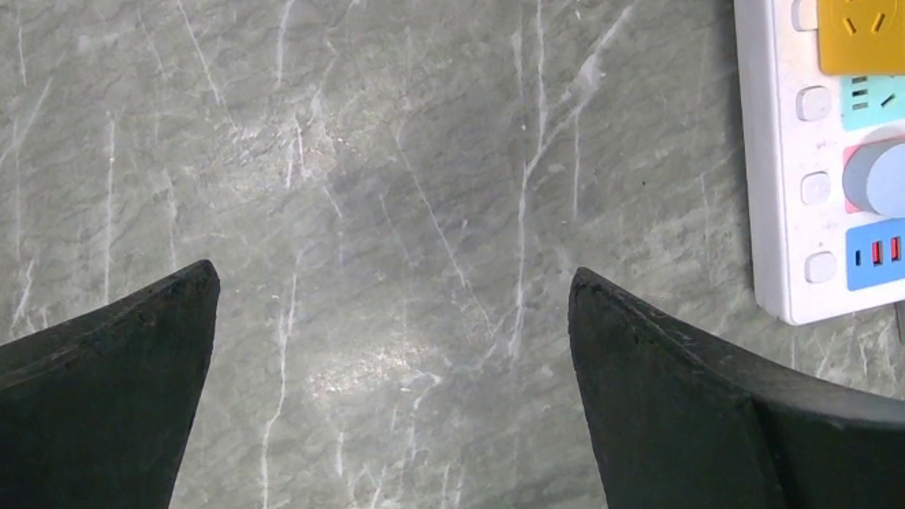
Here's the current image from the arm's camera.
Q1. Please determine whether the yellow cube socket exceeds 50 cm in straight-line distance from the gripper's fingertips.
(A) Yes (B) No
A1. (B)

Q2. Horizontally, is the gripper to the left or right of the white power strip in the frame?
(A) right (B) left
A2. (B)

Q3. If the gripper moves 4.7 cm forward, will its fingertips overshoot the white power strip?
(A) No (B) Yes
A3. (A)

Q4. Taking the white power strip as the starting point, is the yellow cube socket up or down in the frame?
(A) down (B) up
A4. (B)

